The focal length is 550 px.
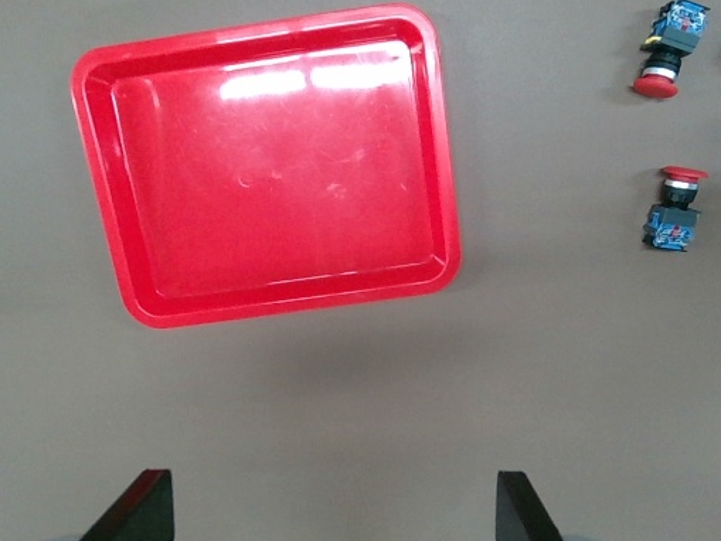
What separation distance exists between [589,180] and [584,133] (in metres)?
0.045

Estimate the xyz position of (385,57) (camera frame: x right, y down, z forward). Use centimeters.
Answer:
(2.4, -19.7, 50.7)

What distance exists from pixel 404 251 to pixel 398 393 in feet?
0.501

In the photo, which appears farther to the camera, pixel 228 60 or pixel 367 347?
pixel 367 347

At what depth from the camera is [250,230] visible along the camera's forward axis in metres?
0.542

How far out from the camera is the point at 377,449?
23.38 inches

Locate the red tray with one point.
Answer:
(268, 164)

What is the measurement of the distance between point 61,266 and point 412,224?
356 millimetres

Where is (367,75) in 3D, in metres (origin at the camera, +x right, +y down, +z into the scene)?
(0.007, -0.181, 0.510)

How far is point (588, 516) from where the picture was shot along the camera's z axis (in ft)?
1.992

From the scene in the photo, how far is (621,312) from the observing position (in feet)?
1.829

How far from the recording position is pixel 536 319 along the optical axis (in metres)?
0.560

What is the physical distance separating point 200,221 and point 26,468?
34.5 centimetres

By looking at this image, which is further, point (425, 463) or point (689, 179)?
point (425, 463)

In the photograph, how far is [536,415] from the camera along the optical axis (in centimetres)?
58.2

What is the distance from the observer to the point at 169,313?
0.532m

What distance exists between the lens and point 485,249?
546mm
